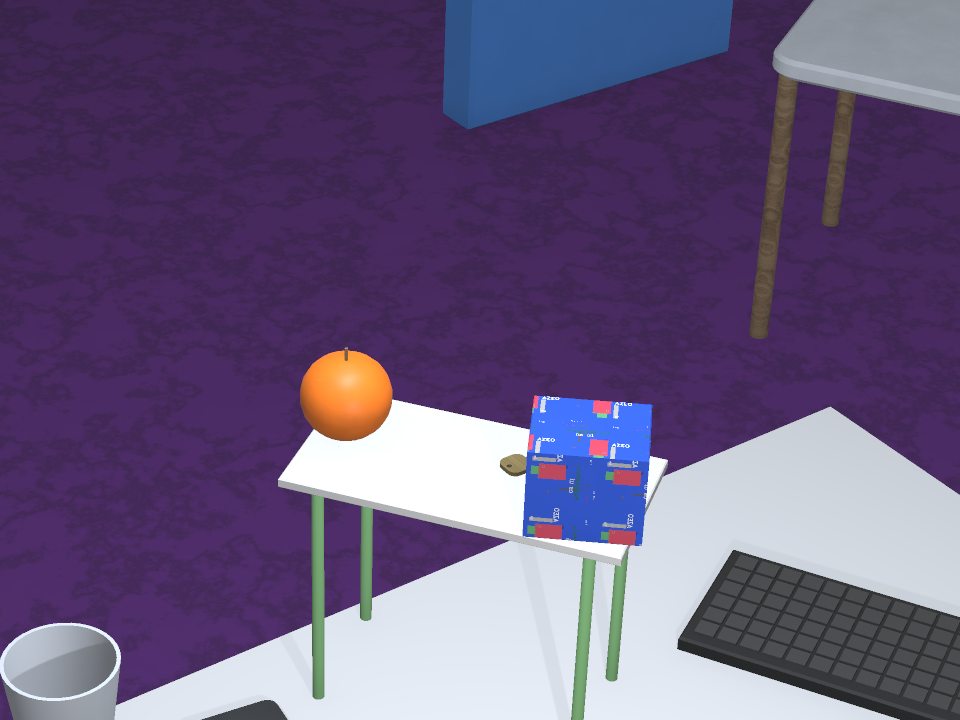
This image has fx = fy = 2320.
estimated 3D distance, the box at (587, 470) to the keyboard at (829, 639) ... 0.36 m.
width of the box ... 0.08 m.
